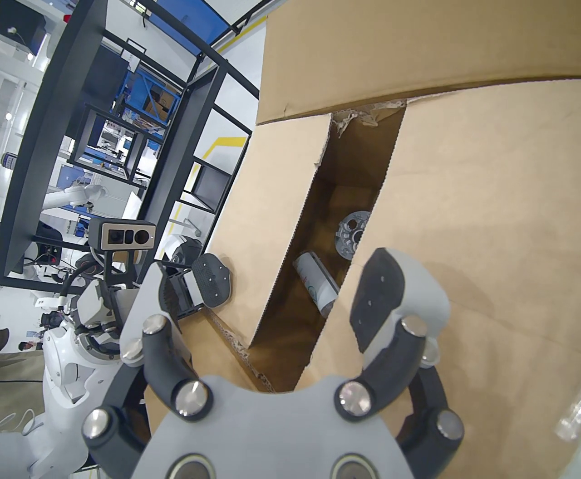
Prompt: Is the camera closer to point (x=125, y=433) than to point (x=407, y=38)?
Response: yes

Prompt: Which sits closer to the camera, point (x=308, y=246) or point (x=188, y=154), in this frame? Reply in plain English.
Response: Point (x=308, y=246), it seems.

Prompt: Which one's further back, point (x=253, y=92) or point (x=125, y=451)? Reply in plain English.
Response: Point (x=253, y=92) is further away.

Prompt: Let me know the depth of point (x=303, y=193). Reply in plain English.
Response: 18.7 cm from the camera.

